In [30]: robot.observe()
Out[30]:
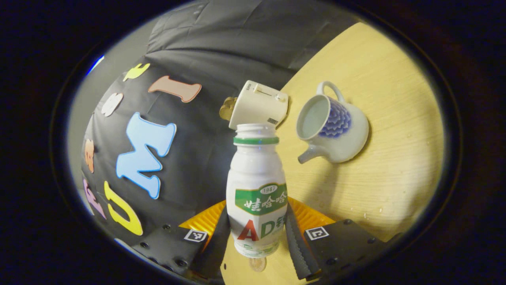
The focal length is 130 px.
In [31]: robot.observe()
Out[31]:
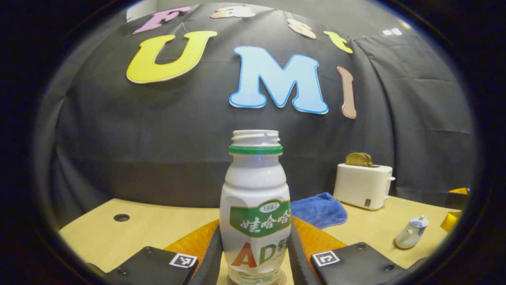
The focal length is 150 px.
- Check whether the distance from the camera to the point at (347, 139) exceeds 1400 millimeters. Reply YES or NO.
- NO.
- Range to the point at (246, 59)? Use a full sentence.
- The point at (246, 59) has a depth from the camera of 488 millimeters.
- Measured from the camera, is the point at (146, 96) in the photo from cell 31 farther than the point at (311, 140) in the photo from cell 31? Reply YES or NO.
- NO.
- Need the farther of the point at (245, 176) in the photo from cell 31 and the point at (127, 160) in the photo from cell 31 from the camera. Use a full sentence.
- Comparing the point at (245, 176) in the photo from cell 31 with the point at (127, 160) in the photo from cell 31, the object at greater depth is the point at (127, 160) in the photo from cell 31.
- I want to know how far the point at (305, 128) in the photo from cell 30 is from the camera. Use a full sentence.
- The point at (305, 128) in the photo from cell 30 sits 133 millimeters from the camera.
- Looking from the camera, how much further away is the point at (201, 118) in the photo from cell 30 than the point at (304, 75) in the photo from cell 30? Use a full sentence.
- The point at (201, 118) in the photo from cell 30 is more remote from the camera than the point at (304, 75) in the photo from cell 30 by 166 millimeters.
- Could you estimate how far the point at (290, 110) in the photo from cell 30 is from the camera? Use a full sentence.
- The distance between the lens and the point at (290, 110) in the photo from cell 30 is 375 millimeters.
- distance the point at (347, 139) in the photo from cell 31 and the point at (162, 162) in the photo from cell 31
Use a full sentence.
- From the point at (347, 139) in the photo from cell 31 to the point at (162, 162) in the photo from cell 31 it is 739 millimeters.
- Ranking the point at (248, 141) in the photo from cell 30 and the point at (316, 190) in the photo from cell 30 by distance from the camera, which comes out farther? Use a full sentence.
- Of the two, the point at (248, 141) in the photo from cell 30 and the point at (316, 190) in the photo from cell 30, the farther is the point at (316, 190) in the photo from cell 30.
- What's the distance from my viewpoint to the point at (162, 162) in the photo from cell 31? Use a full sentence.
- The distance between the lens and the point at (162, 162) in the photo from cell 31 is 409 millimeters.
